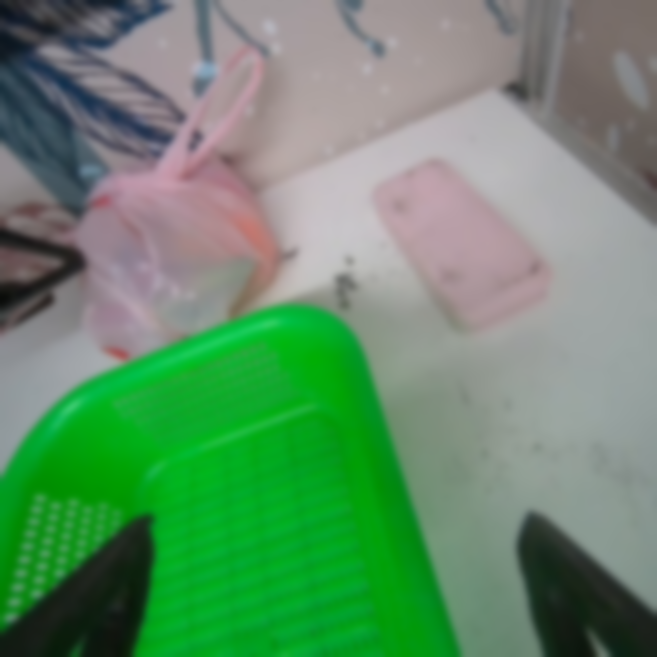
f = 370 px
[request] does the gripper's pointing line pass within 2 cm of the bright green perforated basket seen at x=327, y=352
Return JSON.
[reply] {"result": false}
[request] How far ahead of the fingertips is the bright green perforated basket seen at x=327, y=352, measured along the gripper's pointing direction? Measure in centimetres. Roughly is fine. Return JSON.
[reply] {"result_cm": 16}
